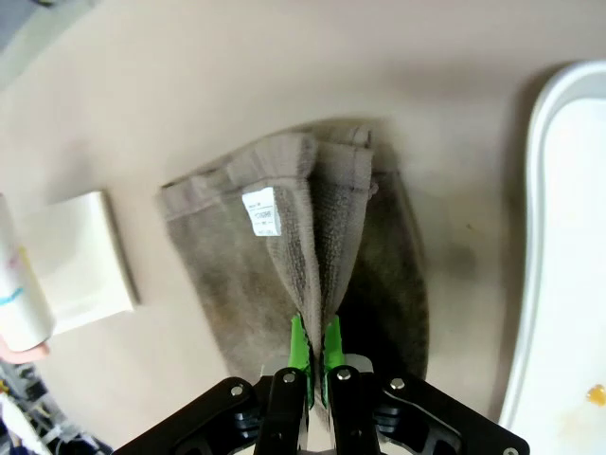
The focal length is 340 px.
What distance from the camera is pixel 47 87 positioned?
0.250m

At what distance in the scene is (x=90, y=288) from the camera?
0.255m

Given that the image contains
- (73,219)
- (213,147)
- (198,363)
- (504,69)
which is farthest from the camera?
(198,363)

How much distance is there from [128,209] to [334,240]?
0.633 ft

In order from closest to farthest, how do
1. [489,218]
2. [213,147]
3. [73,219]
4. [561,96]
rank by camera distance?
1. [561,96]
2. [489,218]
3. [213,147]
4. [73,219]

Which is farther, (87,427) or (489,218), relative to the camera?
(87,427)

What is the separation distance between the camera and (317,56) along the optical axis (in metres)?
0.167

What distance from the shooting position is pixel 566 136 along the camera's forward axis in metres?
0.132

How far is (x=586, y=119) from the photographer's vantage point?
12.5cm

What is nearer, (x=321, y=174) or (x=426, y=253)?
(x=321, y=174)

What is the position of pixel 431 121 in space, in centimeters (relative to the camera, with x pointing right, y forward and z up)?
(6.4, 15.9, 5.5)

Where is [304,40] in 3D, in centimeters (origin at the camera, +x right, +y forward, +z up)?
(0.1, 16.6, 10.3)

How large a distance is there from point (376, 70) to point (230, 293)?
154 mm

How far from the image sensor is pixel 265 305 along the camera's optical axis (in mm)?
202

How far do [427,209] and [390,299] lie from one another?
0.166ft

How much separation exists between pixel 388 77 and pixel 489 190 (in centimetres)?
7.6

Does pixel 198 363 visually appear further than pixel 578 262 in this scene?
Yes

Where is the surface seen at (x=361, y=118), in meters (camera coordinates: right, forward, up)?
(0.030, 0.170, 0.059)

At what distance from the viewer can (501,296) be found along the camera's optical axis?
0.170m

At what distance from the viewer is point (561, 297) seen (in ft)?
0.507

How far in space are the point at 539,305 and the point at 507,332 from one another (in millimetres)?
26

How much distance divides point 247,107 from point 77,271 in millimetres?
197

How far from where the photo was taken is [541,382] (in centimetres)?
17.1
